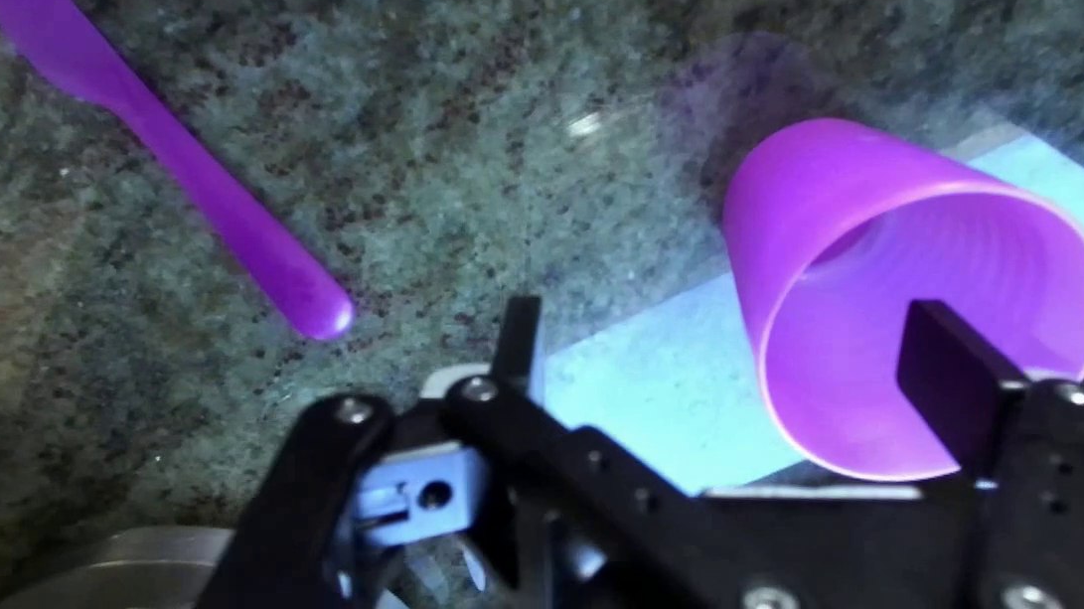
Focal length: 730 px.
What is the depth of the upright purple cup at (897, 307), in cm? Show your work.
Real size ≈ 7.7 cm
Opposite edges: (832, 470), (956, 161)
Size in the image = √((956 − 832)² + (470 − 161)²) = 333 px
Distance from the camera = focal length × real size / size in the image = 730 × 7.7 / 333 = 16.9 cm
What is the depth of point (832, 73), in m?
0.216
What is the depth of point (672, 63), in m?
0.213
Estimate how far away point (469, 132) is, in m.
0.219
